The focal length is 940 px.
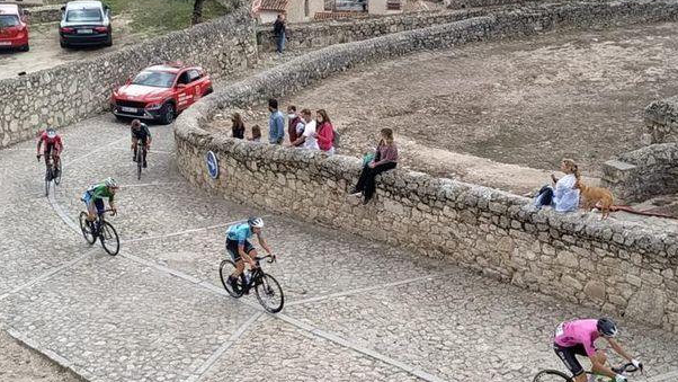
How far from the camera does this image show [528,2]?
3376cm

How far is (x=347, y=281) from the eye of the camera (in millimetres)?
13779

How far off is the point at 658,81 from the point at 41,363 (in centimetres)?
1700

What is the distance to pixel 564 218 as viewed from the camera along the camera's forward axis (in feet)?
40.7

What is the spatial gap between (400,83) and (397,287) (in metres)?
11.0

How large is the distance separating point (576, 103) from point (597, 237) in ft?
32.8

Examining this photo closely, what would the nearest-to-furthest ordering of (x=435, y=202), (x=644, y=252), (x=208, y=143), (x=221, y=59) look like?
(x=644, y=252), (x=435, y=202), (x=208, y=143), (x=221, y=59)

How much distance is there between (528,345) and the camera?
38.2 ft

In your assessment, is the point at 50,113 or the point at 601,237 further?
the point at 50,113

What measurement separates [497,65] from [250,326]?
579 inches

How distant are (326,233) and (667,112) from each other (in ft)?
23.1

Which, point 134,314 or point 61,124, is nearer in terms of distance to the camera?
point 134,314

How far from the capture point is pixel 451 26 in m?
27.5

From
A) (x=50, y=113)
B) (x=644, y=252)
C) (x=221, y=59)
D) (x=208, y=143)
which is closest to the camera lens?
(x=644, y=252)

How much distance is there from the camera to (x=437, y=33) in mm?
27152

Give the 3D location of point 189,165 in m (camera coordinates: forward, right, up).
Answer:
(18.78, -2.95, 0.51)

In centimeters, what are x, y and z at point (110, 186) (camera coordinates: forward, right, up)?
(1542, -370, 7)

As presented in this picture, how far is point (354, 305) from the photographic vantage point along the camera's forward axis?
12.9 meters

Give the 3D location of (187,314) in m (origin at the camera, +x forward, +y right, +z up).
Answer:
(12.88, -2.07, -1.69)

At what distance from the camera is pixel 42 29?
31.8m

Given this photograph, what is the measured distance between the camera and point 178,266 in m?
14.6

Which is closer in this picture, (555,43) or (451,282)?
(451,282)

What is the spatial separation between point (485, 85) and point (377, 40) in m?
4.23
